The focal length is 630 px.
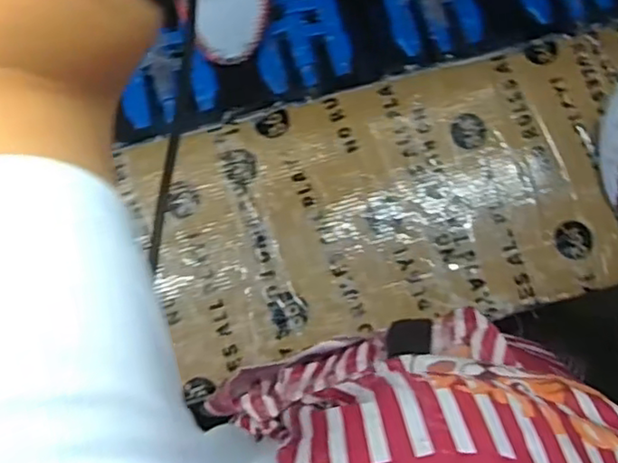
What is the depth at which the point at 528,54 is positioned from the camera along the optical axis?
0.586 m

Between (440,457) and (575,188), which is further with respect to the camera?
(575,188)

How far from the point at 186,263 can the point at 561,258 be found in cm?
33.4

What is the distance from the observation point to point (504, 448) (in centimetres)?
25.2

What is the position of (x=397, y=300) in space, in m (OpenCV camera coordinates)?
(0.079, 0.059, 0.562)

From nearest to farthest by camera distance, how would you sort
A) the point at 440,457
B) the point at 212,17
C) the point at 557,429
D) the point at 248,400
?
the point at 440,457
the point at 557,429
the point at 248,400
the point at 212,17

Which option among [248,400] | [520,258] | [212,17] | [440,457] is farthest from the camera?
[212,17]

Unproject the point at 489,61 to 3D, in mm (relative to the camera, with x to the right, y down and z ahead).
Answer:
(173, -163, 582)

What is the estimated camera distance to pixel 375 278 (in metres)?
0.564

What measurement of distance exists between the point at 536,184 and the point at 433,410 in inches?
14.08

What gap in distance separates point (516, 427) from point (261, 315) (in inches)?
12.69

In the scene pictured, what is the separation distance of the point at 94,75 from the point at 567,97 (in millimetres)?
488

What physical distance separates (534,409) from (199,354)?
338 mm

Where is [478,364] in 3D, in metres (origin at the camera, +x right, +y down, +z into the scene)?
(0.099, 0.077, 0.372)

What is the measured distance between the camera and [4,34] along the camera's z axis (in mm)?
184

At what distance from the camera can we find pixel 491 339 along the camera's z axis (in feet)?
1.463

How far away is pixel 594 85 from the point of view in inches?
22.77

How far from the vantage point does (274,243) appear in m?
0.572

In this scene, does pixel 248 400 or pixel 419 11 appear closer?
pixel 248 400

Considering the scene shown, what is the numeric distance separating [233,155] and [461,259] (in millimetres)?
227

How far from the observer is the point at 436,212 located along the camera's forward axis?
0.568 metres

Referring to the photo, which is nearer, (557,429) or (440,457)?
(440,457)

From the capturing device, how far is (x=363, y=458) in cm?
24.9
